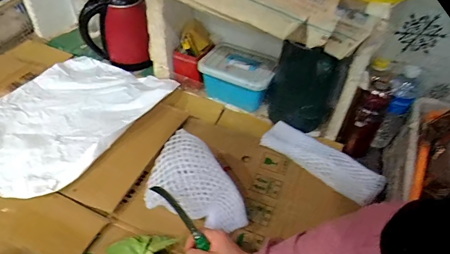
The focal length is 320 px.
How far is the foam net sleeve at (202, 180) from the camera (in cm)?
59.8
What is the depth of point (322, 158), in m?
0.702
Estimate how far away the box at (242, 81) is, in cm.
87.2
